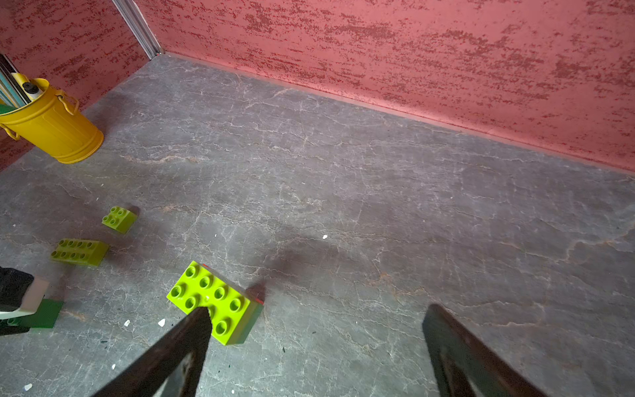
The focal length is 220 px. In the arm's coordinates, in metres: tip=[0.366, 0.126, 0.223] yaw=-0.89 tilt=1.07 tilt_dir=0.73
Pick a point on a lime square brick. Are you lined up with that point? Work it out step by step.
Lime square brick: at (120, 219)
Going straight down, the gripper lands at: (331, 346)
Error right in the image ≈ -0.328 m
Error up in the image ≈ 0.154 m
Image right, in the arm's axes = (cos(yaw), sin(yaw)) = (cos(-0.89), sin(-0.89)) = (0.629, -0.777)
Image up, in the arm's axes = (-sin(yaw), cos(yaw)) = (0.777, 0.629)
Move = error right * image right + error up * image up = -0.328 * (0.629, -0.777) + 0.154 * (0.777, 0.629) = (-0.087, 0.352) m
Target = tip + move = (0.366, 0.126) + (-0.087, 0.352) = (0.279, 0.478) m
Distance to move = sqrt((-0.087)^2 + 0.352^2) = 0.363 m
Lined up (within 0.02 m)? 0.363 >= 0.02, so no
